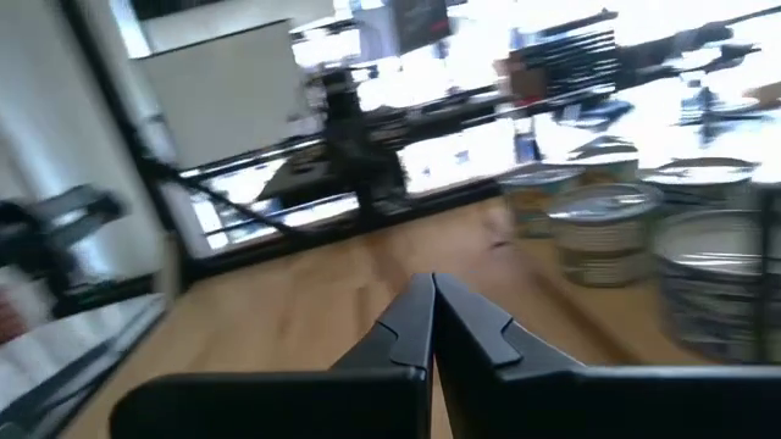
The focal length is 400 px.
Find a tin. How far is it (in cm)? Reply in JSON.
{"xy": [535, 182], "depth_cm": 43.0}
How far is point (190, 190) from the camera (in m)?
0.720
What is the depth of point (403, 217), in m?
0.771
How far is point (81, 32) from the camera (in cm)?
61.2
